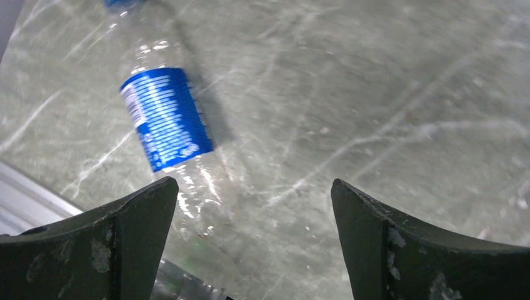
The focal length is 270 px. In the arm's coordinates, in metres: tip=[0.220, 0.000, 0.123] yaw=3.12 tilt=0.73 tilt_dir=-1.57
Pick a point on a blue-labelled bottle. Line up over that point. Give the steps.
Blue-labelled bottle: at (146, 46)
Spot straight below the gripper: (261, 150)
Offset right in the picture ≈ -0.111 m
Offset up in the picture ≈ 0.099 m
Picture right, in the arm's axes = (cos(yaw), sin(yaw)) = (cos(3.12), sin(3.12)) = (-1.000, 0.022)
Picture up, in the arm's axes = (-sin(yaw), cos(yaw)) = (-0.022, -1.000)
Move = offset right × picture right + offset up × picture up = -0.111 × (-1.000, 0.022) + 0.099 × (-0.022, -1.000) = (0.109, -0.101) m
Target = tip + move = (0.220, 0.000) + (0.109, -0.101) = (0.329, -0.101) m
Length of the move = √(0.109² + (-0.101)²) = 0.149 m
Lined up to begin with (within 0.02 m)? 0.149 ≥ 0.02, so no
